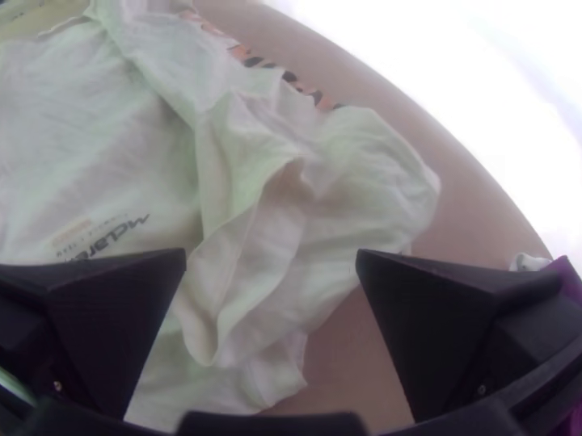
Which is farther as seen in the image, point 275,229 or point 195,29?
point 195,29

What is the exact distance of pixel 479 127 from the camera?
0.489 m

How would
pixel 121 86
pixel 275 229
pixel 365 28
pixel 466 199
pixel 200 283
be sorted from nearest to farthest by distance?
pixel 200 283 < pixel 275 229 < pixel 121 86 < pixel 466 199 < pixel 365 28

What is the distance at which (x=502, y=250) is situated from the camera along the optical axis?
0.282 meters

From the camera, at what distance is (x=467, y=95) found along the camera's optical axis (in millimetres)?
471

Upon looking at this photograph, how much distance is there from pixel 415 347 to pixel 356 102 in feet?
1.038

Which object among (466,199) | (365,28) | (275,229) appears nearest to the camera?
(275,229)

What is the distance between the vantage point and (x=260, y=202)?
0.560ft

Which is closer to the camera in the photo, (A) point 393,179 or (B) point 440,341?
(B) point 440,341

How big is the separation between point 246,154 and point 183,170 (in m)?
0.071

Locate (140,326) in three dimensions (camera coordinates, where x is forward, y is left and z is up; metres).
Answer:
(0.072, 0.045, -0.035)

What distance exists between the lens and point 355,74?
1.175 feet

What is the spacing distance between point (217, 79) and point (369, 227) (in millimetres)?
197

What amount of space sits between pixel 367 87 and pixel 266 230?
0.285 meters

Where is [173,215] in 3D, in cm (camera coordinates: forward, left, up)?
(18.3, 8.2, 0.0)

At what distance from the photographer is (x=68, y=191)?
176 millimetres

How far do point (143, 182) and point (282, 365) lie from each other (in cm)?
17.4

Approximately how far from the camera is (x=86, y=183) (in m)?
0.183

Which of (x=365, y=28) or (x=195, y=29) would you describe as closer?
(x=195, y=29)

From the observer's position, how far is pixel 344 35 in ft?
1.637

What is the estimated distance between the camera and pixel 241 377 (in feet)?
0.541

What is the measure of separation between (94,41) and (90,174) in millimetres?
261

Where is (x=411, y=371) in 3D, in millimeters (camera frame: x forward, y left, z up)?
(72, -38, -49)
